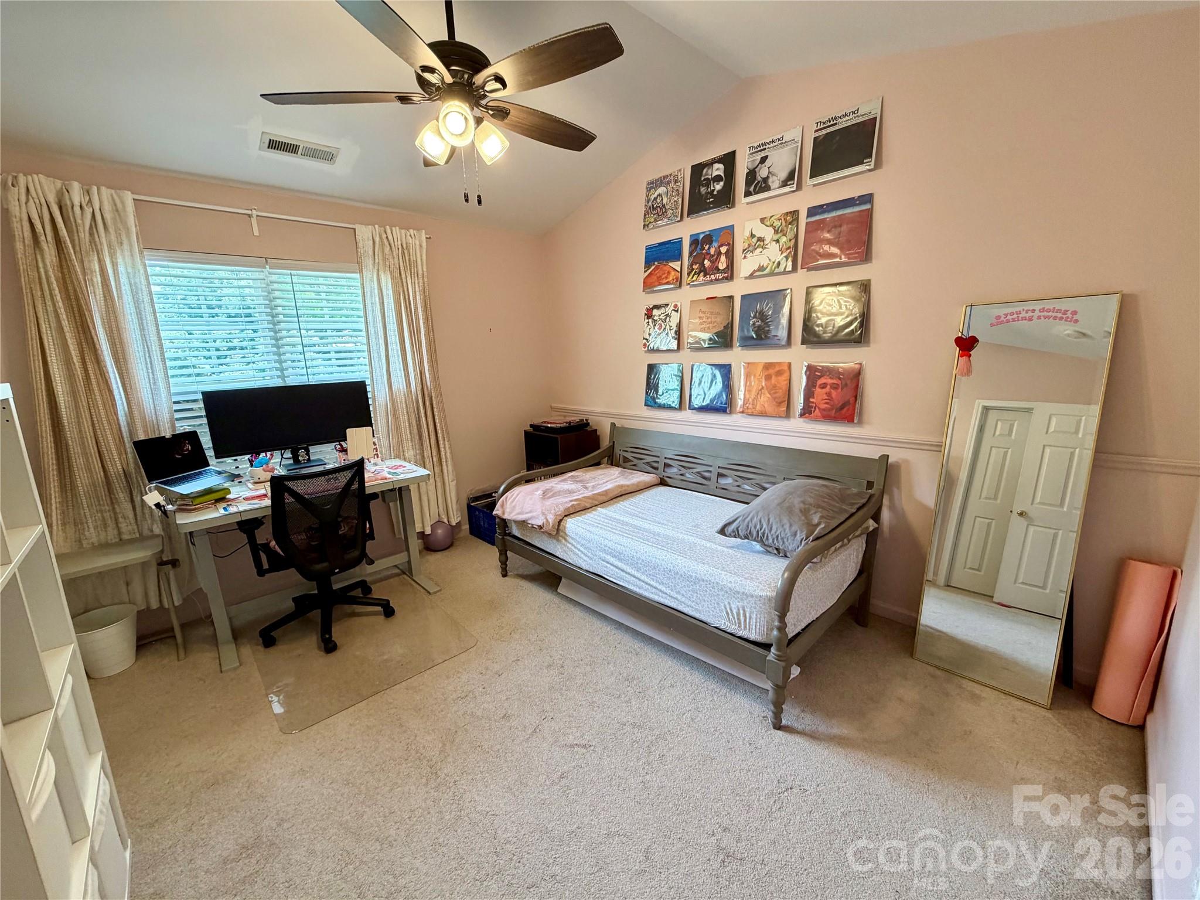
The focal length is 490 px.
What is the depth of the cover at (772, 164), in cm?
267.7
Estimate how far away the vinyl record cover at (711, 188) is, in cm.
295.9
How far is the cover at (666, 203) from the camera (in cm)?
322.7
